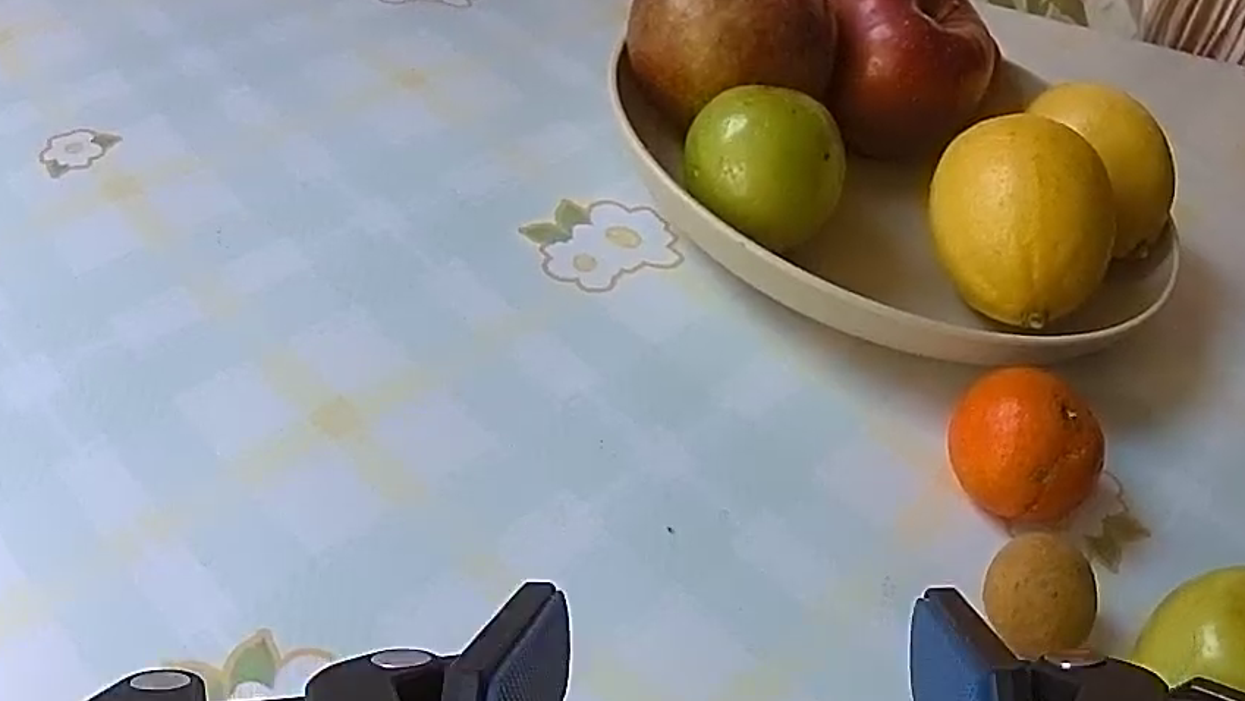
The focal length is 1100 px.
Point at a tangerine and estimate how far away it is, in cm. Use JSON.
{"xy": [1028, 446], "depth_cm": 25.4}
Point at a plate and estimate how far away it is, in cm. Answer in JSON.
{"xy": [882, 228], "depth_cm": 34.4}
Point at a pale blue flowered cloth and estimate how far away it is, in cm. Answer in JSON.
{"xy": [91, 274], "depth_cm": 24.7}
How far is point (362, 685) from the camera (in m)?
0.094
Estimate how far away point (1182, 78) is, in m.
0.554
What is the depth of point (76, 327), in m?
0.234
